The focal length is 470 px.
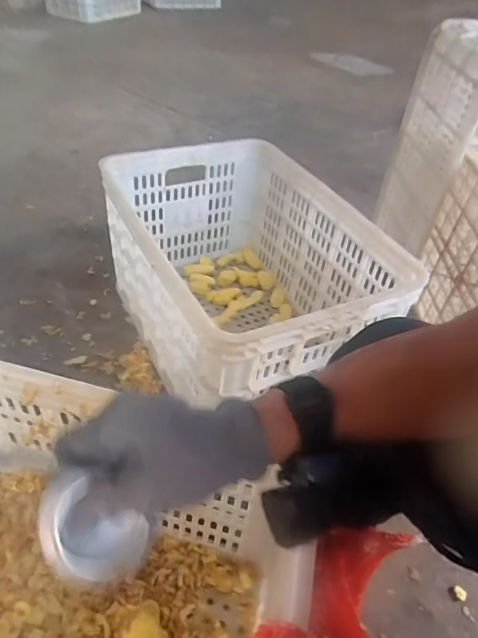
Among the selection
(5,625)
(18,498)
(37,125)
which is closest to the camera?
(5,625)

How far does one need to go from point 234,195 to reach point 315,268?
0.860ft

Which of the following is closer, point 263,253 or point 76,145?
point 263,253

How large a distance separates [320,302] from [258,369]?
0.367 metres

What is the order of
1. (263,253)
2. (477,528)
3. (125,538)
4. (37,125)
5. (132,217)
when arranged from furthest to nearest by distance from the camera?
(37,125) > (263,253) > (132,217) > (477,528) > (125,538)

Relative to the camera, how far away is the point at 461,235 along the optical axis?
0.851m

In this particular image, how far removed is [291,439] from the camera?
26.9 centimetres

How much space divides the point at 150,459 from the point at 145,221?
779 millimetres

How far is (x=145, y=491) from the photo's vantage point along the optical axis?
0.248 m

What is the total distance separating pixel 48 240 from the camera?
108.1 cm

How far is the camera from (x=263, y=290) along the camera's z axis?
1038mm

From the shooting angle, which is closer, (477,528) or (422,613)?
(477,528)

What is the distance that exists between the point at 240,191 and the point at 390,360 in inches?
31.72

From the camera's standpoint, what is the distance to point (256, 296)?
1.022 m

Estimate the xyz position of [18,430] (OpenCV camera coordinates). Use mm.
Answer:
(-264, 134, 560)

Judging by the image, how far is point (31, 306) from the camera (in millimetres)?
957

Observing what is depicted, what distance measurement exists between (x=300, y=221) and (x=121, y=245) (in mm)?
353

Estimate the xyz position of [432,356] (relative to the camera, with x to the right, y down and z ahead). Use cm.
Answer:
(12.1, 2.3, 29.2)

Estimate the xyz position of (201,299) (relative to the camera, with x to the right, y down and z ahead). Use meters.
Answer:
(-0.080, -0.041, 1.003)

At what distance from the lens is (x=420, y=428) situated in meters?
0.295

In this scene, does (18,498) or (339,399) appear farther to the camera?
(18,498)

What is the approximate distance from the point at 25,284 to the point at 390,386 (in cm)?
90.3

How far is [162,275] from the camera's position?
0.649 metres
